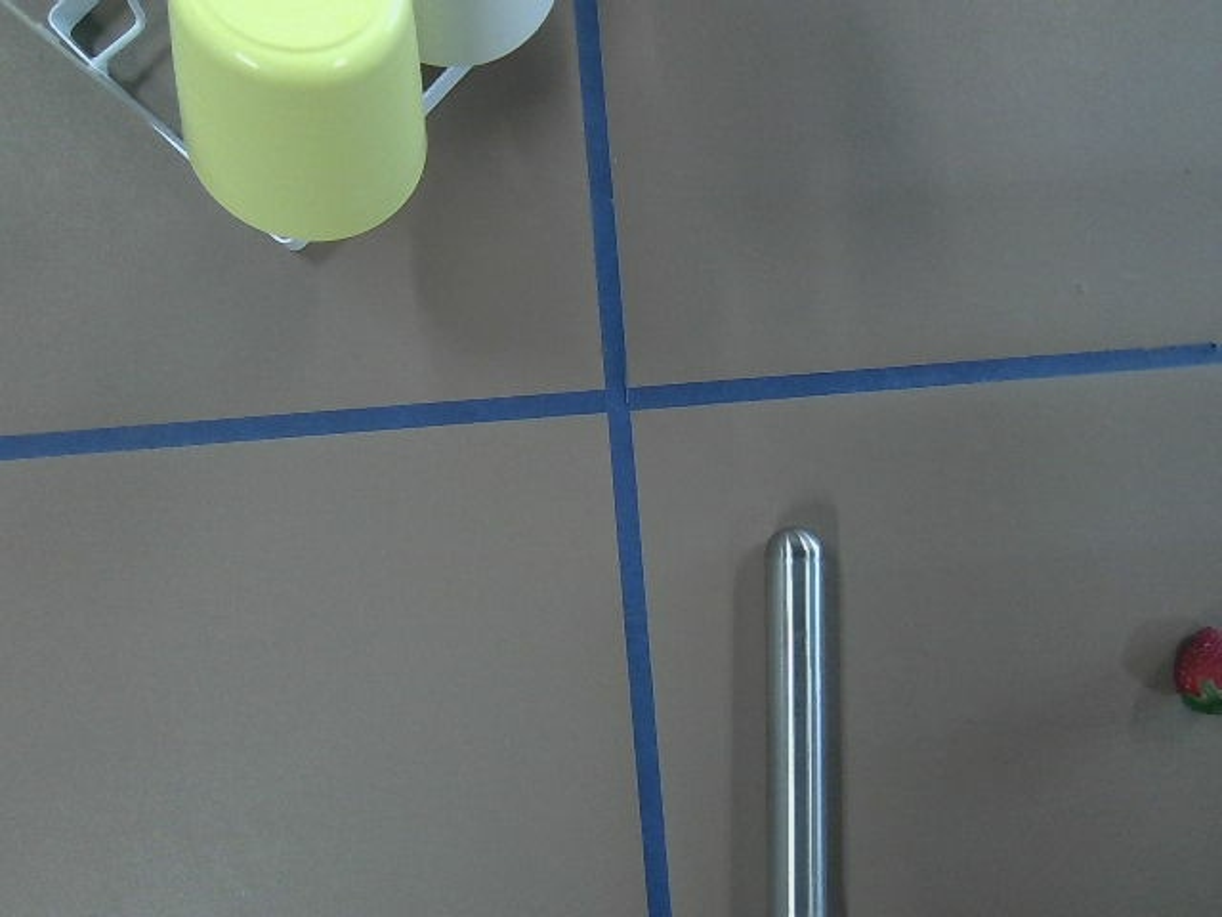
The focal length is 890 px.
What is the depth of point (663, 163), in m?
0.375
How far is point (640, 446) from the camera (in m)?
0.376
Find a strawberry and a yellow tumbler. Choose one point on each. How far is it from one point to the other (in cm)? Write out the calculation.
Strawberry: at (1190, 686), depth ≈ 37.2 cm
Yellow tumbler: at (298, 90), depth ≈ 22.1 cm
Difference across the image ≈ 37.2 cm
Depth difference = 37.2 − 22.1 = 15.1 cm
Distance = √(difference across the image² + depth difference²) = √(37.2² + 15.1²) = 40.1 cm
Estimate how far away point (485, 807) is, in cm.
37.4
